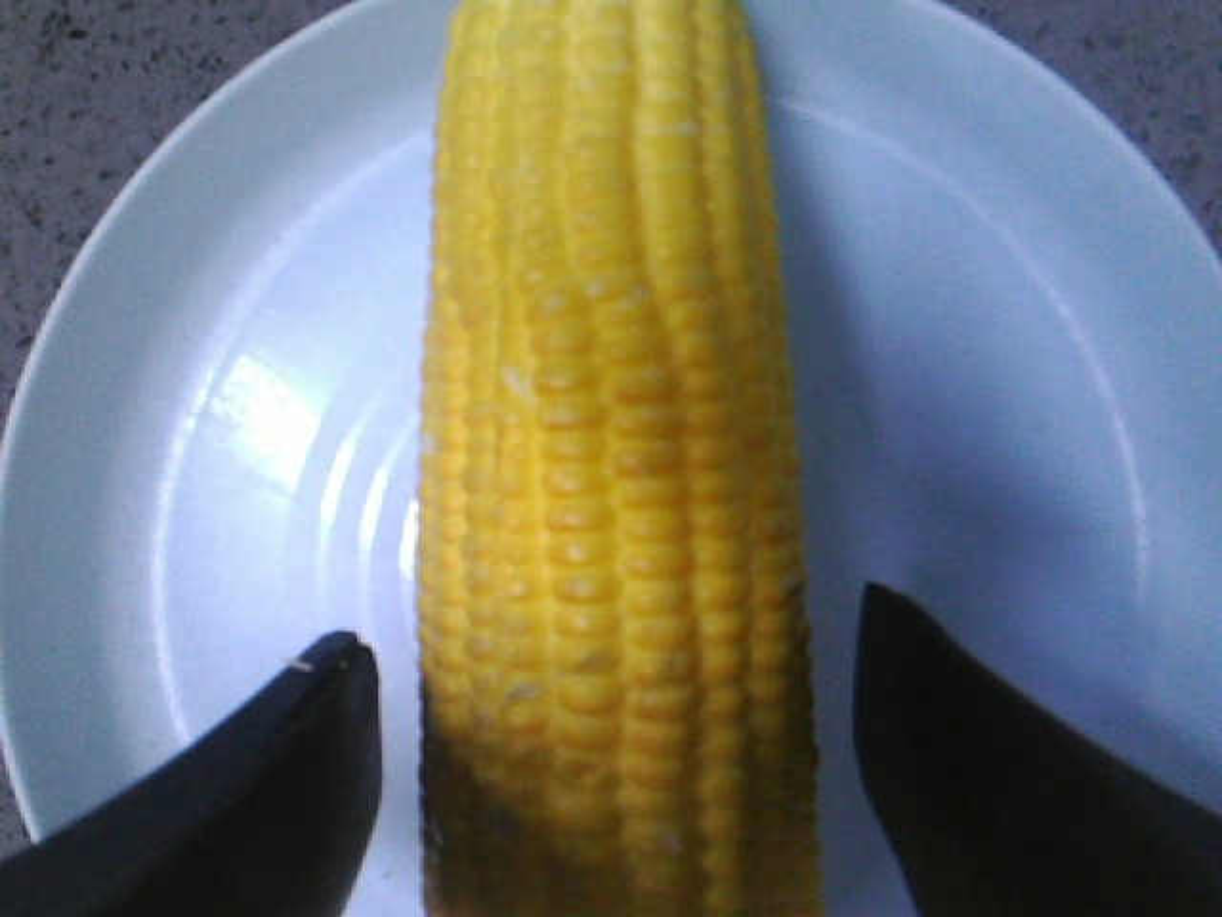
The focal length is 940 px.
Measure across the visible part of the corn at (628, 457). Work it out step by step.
Physical size ≈ 4.6 cm
Edge pixels: (421, 464), (796, 453)
Size in the image = √((796 - 421)² + (464 - 453)²) = 375 px
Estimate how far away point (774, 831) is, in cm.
10.6
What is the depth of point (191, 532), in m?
0.152
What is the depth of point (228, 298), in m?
0.149
